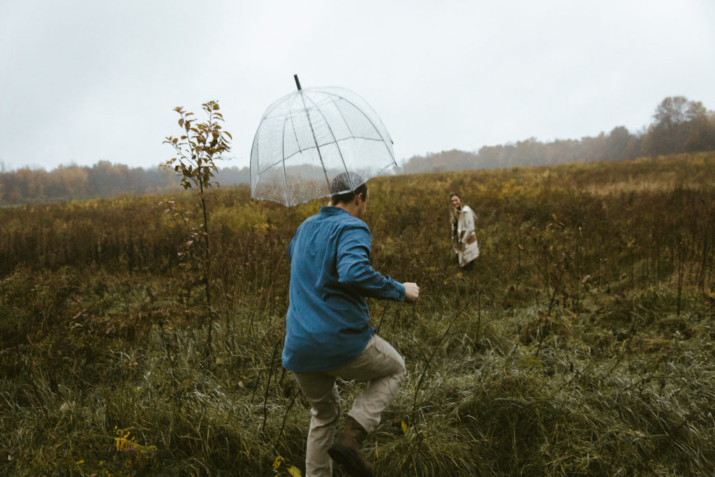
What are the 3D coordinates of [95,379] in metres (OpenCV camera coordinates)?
(-2.33, 1.25, 3.32)

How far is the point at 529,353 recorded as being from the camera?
132 inches

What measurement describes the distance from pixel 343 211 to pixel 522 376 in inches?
78.7

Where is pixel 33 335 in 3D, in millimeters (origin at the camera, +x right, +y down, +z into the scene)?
(-3040, 912, 3514)

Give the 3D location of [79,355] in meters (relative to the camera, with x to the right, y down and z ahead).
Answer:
(-2.54, 1.07, 3.41)

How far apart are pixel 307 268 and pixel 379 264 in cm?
300

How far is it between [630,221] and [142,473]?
28.8 feet

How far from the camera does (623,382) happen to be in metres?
2.79

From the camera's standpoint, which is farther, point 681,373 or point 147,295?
point 147,295

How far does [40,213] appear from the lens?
14.6m

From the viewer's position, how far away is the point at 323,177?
185 centimetres

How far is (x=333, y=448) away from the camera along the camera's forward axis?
64.4 inches

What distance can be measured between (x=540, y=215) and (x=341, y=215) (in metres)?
9.06

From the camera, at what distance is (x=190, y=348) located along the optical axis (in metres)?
3.47

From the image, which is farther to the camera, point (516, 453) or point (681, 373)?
point (681, 373)

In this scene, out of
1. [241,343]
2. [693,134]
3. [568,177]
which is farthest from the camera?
[693,134]

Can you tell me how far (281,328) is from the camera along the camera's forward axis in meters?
3.67

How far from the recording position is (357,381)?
10.1ft

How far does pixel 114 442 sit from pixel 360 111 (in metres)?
2.58

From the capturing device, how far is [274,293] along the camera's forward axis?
4.61m

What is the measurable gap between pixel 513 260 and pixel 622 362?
3.24 metres

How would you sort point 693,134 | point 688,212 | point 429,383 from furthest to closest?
1. point 693,134
2. point 688,212
3. point 429,383

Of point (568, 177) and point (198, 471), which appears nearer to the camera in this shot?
point (198, 471)
